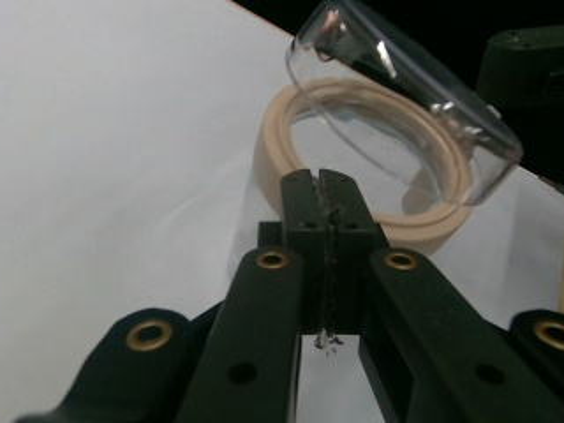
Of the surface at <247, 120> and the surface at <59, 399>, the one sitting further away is the surface at <247, 120>.
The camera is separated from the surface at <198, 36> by 31.6 centimeters.
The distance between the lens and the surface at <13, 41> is 26.1 centimeters.
